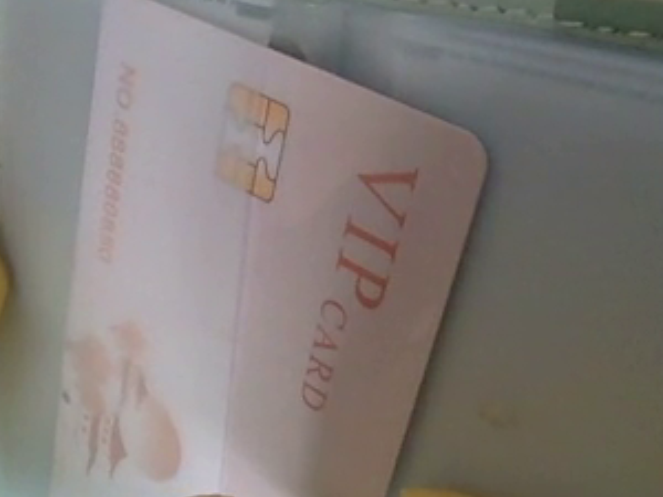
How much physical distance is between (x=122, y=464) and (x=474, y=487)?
0.192 ft

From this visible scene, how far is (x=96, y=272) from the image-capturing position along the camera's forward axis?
122 millimetres

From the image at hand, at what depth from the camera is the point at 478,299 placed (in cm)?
8.4

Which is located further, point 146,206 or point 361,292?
point 146,206

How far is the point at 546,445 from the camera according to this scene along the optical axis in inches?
3.24

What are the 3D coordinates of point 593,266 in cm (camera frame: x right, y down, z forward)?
(2.2, 0.1, 7.6)

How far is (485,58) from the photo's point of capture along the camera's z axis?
0.256 ft

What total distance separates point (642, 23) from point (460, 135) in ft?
0.06

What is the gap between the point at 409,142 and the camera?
3.30 inches

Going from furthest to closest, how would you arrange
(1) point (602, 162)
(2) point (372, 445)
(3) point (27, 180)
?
(3) point (27, 180) → (2) point (372, 445) → (1) point (602, 162)

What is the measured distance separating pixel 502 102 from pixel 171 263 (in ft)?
0.17

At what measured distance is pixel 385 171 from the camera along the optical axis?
86 millimetres

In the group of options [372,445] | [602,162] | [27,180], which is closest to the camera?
[602,162]

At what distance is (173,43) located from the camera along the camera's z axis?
10.3cm

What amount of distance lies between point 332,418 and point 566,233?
3.6 centimetres

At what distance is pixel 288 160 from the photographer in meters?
0.09

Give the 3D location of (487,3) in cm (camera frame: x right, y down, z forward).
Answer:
(1.5, -2.4, 8.4)

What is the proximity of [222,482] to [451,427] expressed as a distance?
3.7 cm

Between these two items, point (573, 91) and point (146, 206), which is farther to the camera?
point (146, 206)

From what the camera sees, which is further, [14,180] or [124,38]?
[14,180]

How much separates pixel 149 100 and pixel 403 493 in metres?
0.06

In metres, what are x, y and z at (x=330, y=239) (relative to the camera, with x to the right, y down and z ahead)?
(0.000, -0.001, 0.092)

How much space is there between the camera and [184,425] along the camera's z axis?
115 mm
